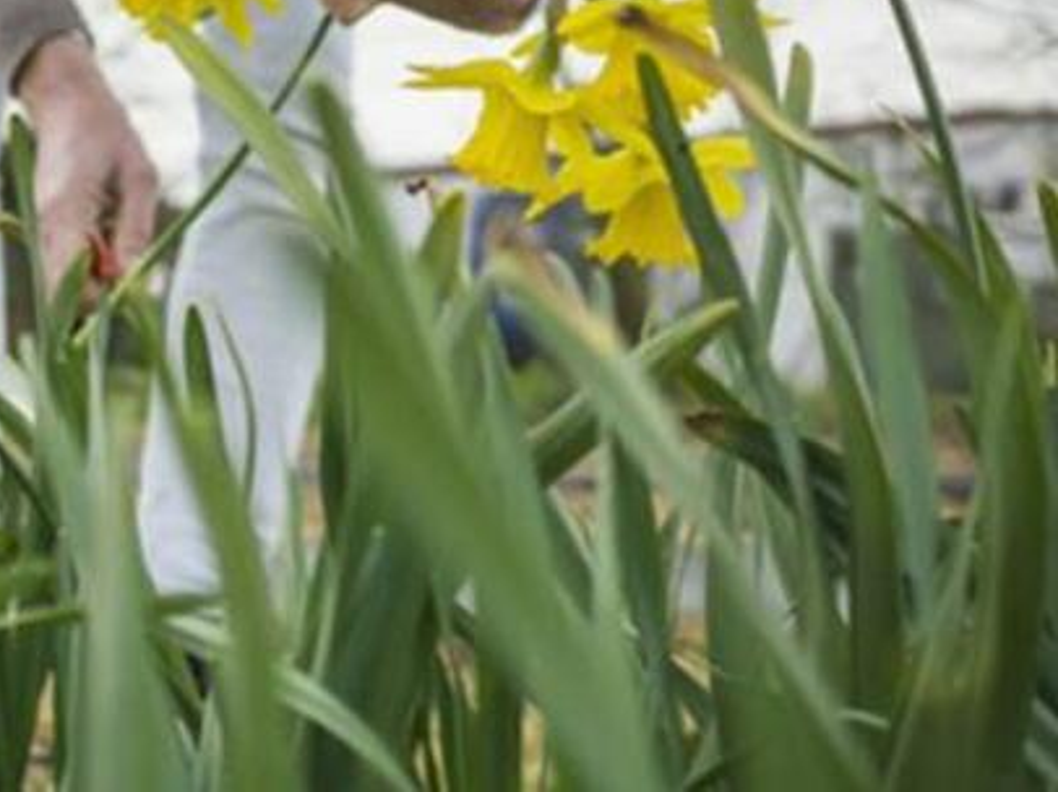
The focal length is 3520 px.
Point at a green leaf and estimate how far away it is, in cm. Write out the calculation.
Location: (900, 394)
Opposite edges: (869, 181), (926, 613)
Span in pixels = sqrt((926 - 869)^2 + (613 - 181)^2) = 436 px
True span: about 17.6 cm
Depth = focal length * true span / span in pixels = 3520 * 17.6 / 436 = 142.1 cm
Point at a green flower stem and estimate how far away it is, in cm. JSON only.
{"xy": [915, 63], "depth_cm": 147.3}
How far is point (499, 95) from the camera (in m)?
1.63
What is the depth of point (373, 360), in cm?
110.3
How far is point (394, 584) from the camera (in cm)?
134.9
